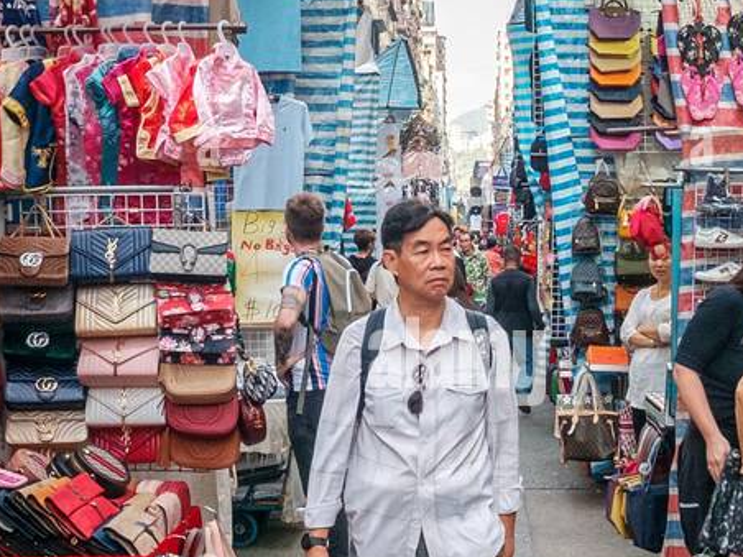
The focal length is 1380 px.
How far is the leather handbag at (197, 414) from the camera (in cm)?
568.4
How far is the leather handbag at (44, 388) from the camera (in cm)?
562.5
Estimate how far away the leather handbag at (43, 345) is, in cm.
559.0
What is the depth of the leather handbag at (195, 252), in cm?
563.3
